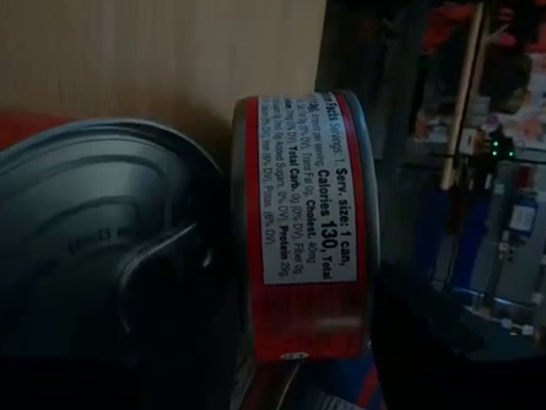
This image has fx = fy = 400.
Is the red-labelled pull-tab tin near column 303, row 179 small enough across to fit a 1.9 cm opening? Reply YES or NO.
NO
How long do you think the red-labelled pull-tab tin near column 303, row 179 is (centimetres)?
I make the red-labelled pull-tab tin near column 303, row 179 about 6.6 cm.
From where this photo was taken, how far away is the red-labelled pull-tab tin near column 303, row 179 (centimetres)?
Depth: 9.1 cm.
